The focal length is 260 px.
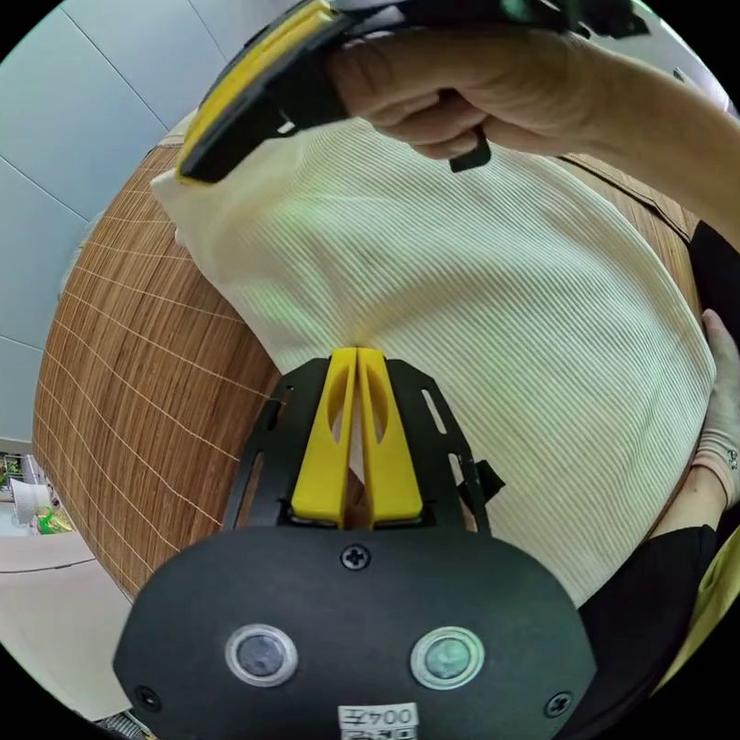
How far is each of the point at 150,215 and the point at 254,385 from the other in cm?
60.5

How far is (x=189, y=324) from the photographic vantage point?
33.7 centimetres

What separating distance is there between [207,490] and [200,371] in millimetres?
165

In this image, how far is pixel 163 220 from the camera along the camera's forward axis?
416 mm

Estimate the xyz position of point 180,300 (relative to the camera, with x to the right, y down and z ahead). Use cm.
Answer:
(-31.8, -11.5, 35.2)

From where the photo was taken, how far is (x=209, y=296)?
0.34 metres

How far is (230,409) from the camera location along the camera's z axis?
0.30m

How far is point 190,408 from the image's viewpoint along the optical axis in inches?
12.08

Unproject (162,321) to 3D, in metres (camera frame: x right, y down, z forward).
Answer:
(-0.355, -0.080, 0.349)

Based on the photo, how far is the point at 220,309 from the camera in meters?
0.33

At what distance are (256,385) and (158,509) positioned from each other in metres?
0.27

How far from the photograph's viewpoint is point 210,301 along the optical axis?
13.43 inches

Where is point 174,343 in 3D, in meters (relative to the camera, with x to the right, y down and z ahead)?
(-0.309, -0.040, 0.335)

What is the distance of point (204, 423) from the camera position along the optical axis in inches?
11.80

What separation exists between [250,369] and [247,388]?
0.081 ft

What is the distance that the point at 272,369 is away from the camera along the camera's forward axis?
0.993 feet
